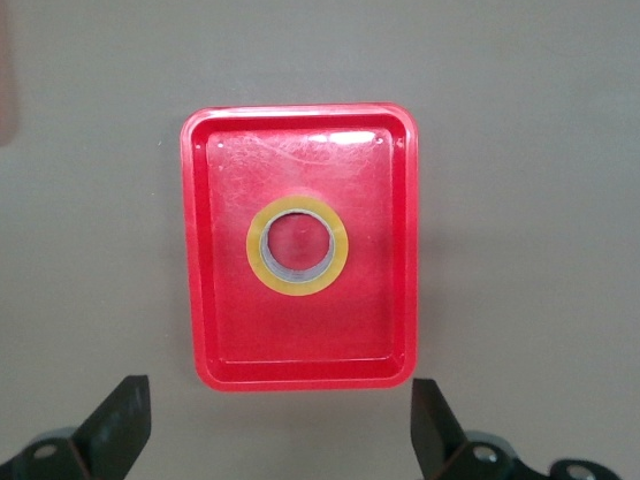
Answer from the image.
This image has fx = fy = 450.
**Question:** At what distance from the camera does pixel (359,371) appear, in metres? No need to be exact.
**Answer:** 0.55 m, roughly.

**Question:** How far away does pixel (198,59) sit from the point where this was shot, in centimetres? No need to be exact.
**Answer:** About 50 cm from the camera.

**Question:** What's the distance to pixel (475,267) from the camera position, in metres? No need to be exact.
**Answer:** Its depth is about 0.55 m.

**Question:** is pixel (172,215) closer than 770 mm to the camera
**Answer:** yes

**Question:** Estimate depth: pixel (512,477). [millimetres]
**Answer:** Close to 101 mm.

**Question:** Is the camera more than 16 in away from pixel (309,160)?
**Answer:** yes

